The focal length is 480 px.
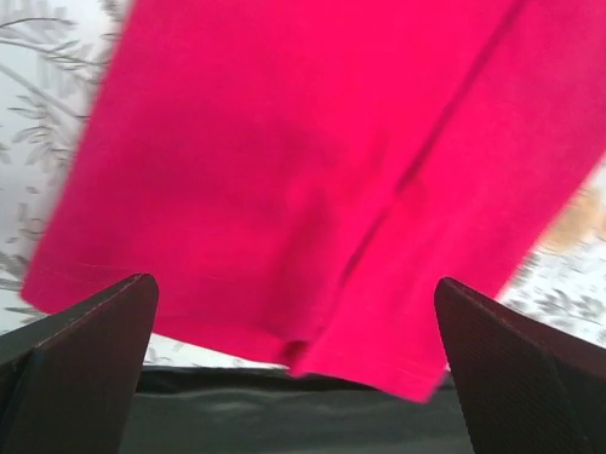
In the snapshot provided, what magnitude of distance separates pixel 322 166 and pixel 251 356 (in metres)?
0.098

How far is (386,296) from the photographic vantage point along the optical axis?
23.4cm

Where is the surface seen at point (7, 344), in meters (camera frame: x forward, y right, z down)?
(0.089, -0.056, 0.022)

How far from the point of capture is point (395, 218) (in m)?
0.216

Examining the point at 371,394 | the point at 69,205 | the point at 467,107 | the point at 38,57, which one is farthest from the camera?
the point at 371,394

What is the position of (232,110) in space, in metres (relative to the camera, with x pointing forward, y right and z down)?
(0.171, -0.026, -0.042)

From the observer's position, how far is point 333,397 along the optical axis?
0.873 feet

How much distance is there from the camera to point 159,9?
0.491 feet

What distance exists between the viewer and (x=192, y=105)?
16.6 cm

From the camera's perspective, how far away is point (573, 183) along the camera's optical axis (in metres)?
0.248

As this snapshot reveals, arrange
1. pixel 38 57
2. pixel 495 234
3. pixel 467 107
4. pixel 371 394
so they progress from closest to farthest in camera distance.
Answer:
pixel 38 57 < pixel 467 107 < pixel 495 234 < pixel 371 394

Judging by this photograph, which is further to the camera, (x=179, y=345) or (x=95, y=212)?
(x=179, y=345)

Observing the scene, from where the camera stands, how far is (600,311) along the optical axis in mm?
317

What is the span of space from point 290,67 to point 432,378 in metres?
0.189

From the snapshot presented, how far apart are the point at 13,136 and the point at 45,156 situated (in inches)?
0.44

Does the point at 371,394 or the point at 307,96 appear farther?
the point at 371,394

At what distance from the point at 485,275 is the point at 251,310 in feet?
0.424

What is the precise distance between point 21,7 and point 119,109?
0.128 ft

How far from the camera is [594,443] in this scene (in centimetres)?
7.0

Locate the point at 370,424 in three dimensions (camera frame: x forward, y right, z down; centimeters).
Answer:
(28.8, 4.1, 12.0)

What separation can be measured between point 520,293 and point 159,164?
21.8 cm

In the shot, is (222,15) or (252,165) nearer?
(222,15)

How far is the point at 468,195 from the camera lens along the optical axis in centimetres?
22.6
